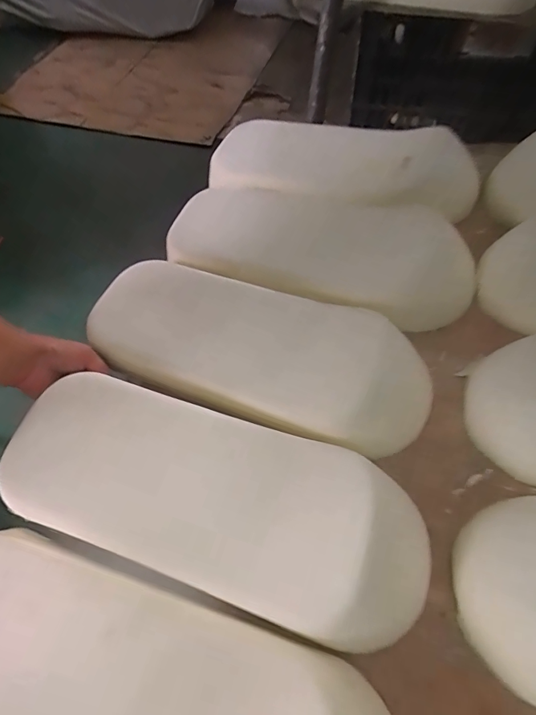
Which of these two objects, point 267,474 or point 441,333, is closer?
point 267,474

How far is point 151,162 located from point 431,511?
1.235 meters

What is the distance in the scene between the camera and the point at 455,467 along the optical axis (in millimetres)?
430

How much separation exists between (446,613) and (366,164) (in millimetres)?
633

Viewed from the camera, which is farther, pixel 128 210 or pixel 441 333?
pixel 128 210

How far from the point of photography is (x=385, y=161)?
2.210 feet

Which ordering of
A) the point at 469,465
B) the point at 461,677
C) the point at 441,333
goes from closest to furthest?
the point at 461,677, the point at 469,465, the point at 441,333

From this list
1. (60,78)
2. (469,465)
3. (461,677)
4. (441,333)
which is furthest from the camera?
(60,78)

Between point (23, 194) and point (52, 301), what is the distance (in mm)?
412

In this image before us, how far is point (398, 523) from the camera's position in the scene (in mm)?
374

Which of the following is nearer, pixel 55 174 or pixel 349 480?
pixel 349 480

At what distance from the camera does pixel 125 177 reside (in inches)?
49.31

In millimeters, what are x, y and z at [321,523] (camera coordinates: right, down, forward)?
(49, 150, 381)

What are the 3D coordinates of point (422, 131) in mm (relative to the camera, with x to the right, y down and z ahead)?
(237, -346, 646)

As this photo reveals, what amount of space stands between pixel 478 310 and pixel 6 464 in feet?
1.777

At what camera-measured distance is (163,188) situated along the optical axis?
4.055 ft

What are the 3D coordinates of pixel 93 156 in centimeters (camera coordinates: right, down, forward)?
(-53.1, -61.1, 128.3)

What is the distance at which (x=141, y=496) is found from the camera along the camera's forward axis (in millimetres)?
407

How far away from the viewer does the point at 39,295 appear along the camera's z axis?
99.9 cm

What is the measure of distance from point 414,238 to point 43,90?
1.433 meters

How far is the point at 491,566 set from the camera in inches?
13.87

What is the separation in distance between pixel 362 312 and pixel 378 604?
11.22 inches

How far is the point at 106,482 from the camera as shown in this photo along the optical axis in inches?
16.10
